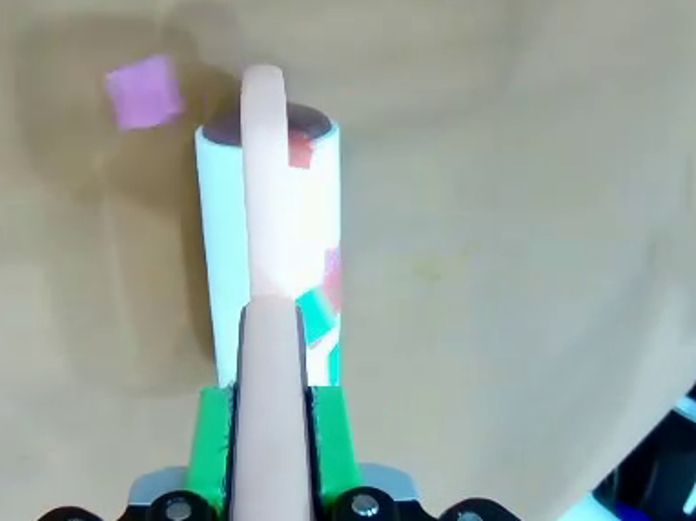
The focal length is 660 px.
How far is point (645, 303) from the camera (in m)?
0.52
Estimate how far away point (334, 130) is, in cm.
19.2
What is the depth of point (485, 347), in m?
0.37
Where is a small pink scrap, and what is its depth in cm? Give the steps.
Pixel: (143, 90)
Opposite edges: (134, 63), (155, 124)
Span in the image = √((155 − 134)² + (124 − 63)²) = 65 px
True span ≈ 2.1 cm
Depth = focal length × true span / span in the image = 660 × 2.1 / 65 = 21.3 cm
